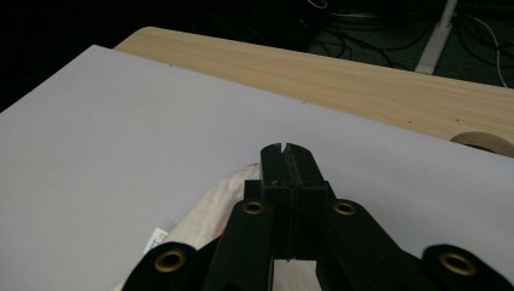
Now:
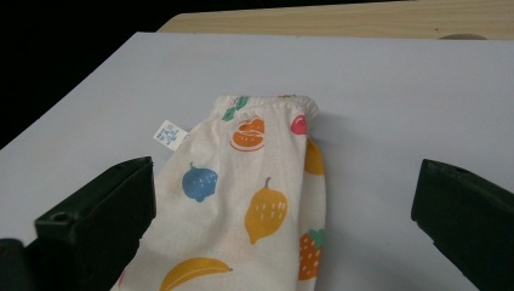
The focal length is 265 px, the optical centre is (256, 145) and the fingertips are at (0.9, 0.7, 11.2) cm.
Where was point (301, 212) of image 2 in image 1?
out of view
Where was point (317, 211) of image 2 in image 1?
out of view
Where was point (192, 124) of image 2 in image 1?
[174, 219]
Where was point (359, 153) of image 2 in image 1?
out of view
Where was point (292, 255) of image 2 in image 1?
out of view
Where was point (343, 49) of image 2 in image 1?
[363, 135]
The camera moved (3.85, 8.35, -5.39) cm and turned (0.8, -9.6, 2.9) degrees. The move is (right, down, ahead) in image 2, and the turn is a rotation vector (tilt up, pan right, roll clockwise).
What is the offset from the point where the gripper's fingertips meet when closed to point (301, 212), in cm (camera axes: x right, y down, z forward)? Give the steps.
In image 1: out of view, so can't triangulate
Estimated depth ≈ 15.6 cm
Right of the camera = (x - centre x) × depth / focal length = (301 - 256) × 15.6 / 265 = 2.6 cm
Down from the camera = (y - centre y) × depth / focal length = (212 - 145) × 15.6 / 265 = 3.9 cm
Offset = (right, down, depth) - fingertips = (2.6, 3.9, 15.6) - (0.9, 0.7, 11.2) = (1.7, 3.2, 4.4) cm
Is that point where the fingertips would close? no
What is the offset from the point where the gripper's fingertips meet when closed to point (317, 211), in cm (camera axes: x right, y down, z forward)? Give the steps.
In image 1: out of view, so can't triangulate
Estimated depth ≈ 15.5 cm
Right of the camera = (x - centre x) × depth / focal length = (317 - 256) × 15.5 / 265 = 3.6 cm
Down from the camera = (y - centre y) × depth / focal length = (211 - 145) × 15.5 / 265 = 3.9 cm
Offset = (right, down, depth) - fingertips = (3.6, 3.9, 15.5) - (0.9, 0.7, 11.2) = (2.7, 3.2, 4.3) cm
Is that point where the fingertips would close? no
